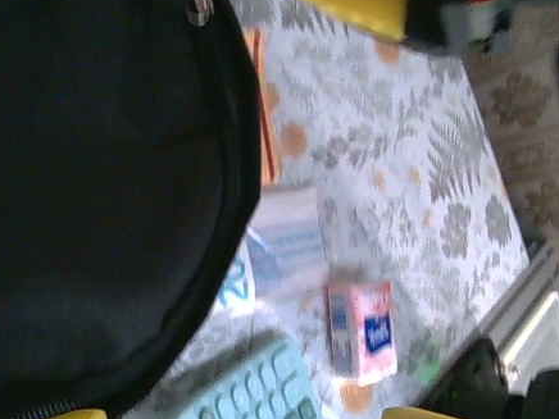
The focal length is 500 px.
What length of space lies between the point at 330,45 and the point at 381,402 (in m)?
0.32

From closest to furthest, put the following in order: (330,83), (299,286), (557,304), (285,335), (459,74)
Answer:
(285,335) < (299,286) < (330,83) < (459,74) < (557,304)

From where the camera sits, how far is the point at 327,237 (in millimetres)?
416

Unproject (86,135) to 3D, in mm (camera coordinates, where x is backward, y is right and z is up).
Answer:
(-202, -79, 31)

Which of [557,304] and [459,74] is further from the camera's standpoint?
[557,304]

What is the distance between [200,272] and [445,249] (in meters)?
0.39

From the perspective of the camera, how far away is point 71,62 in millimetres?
206

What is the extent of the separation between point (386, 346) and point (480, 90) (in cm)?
41.1

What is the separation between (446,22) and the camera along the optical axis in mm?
188

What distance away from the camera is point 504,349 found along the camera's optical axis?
1.868 ft

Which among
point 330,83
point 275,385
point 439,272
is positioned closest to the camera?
point 275,385

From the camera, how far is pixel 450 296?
0.52m

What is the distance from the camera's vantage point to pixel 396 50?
20.65 inches

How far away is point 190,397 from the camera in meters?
0.31

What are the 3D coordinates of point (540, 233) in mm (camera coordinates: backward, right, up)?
(-682, 342, -33)

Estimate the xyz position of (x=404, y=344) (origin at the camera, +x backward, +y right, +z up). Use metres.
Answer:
(-0.457, 0.113, -0.123)

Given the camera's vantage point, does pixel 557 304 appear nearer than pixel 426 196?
No

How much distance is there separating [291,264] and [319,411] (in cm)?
11.1

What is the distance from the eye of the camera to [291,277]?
38.2 centimetres

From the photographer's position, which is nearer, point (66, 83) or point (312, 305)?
point (66, 83)

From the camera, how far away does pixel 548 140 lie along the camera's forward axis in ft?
2.09

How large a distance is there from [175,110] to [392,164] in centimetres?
30.7

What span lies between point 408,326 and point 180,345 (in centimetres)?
33.9
